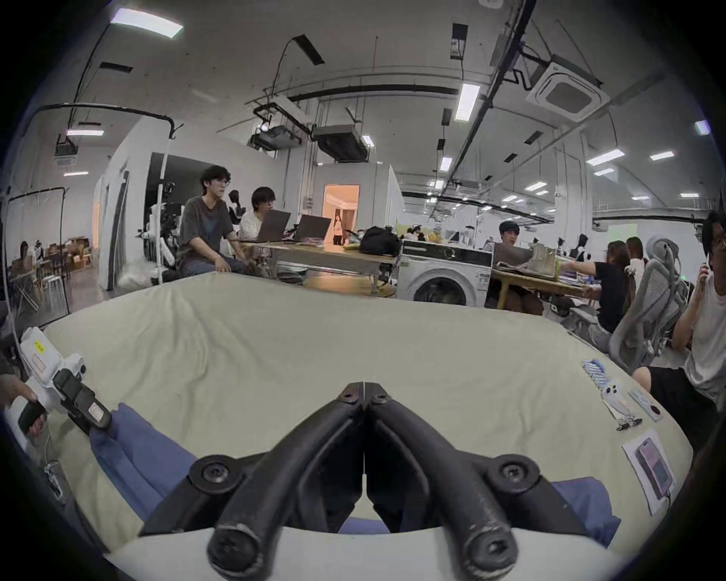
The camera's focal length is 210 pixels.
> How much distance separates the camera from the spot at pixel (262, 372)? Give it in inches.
14.5
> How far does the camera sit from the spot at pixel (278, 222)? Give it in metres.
1.340
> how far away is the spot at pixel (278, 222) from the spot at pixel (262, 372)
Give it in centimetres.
121.5
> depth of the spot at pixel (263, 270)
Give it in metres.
1.805
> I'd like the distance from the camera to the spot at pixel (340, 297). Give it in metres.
0.941
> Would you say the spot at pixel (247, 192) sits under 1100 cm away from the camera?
yes
